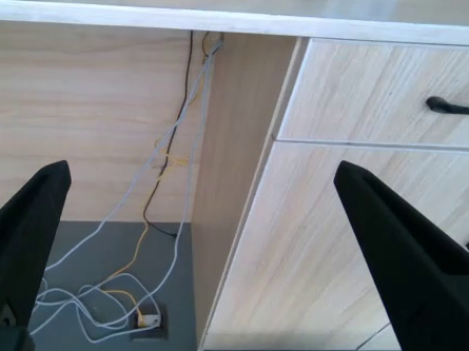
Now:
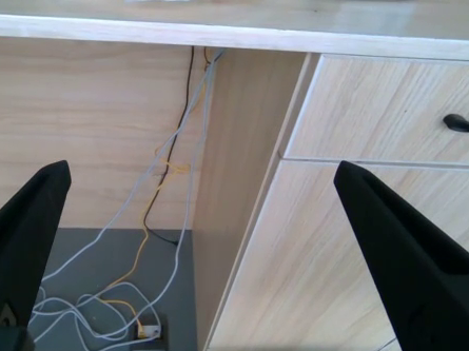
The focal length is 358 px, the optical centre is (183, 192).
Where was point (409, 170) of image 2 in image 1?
[395, 151]
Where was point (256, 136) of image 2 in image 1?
[252, 121]
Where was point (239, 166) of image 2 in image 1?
[236, 152]
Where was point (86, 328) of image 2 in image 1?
[88, 317]
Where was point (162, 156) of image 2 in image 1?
[162, 148]
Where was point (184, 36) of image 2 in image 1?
[183, 21]
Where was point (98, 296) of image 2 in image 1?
[99, 287]
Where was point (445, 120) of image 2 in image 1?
[427, 102]
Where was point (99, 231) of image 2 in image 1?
[99, 223]
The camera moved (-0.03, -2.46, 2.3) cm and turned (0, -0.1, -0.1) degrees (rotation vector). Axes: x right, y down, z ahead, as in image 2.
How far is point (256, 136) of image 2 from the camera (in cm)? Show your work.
In image 1: (252, 121)
Lens distortion: small
Without the rotation = (252, 121) rotated by (0, 0.1, 0.1) degrees = (253, 121)
Parallax in y = 121 - 136 = -15 px
Pixels from centre = 121 - 192 = -71 px
Depth = (focal length × move down - pixels from centre × move ahead) / parallax = (358 × (-2.46) - (-71) × 2.3) / (-15) = (-880.68 - (-163.3)) / (-15) = -717.38 / (-15) = 47.8 cm
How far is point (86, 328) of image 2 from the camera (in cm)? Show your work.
In image 1: (88, 317)
Lens distortion: small
Without the rotation = (88, 317) rotated by (0, 0.1, 0.1) degrees = (88, 317)
Parallax in y = 317 - 328 = -11 px
Pixels from centre = 317 - 192 = 125 px
Depth = (focal length × move down - pixels from centre × move ahead) / parallax = (358 × (-2.46) - 125 × 2.3) / (-11) = (-880.68 - 287.5) / (-11) = -1168.18 / (-11) = 106.2 cm
